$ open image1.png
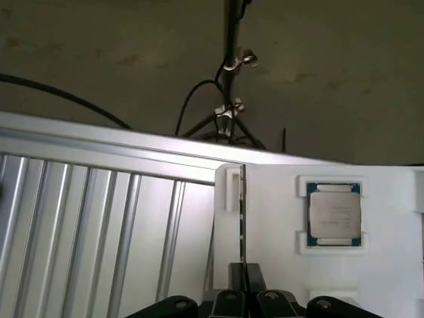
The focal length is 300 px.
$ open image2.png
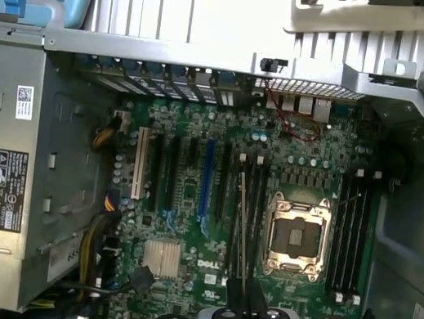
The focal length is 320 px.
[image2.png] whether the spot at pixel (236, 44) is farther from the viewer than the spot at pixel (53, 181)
yes
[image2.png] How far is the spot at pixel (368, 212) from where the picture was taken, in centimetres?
37.6
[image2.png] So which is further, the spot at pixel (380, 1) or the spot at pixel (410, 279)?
spot at pixel (380, 1)
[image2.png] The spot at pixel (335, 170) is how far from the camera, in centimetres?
38.0
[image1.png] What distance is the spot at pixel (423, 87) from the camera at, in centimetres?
115.9
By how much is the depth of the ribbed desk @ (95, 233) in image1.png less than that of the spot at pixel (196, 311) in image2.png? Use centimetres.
13.0
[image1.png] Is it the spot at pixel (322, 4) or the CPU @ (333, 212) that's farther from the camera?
spot at pixel (322, 4)
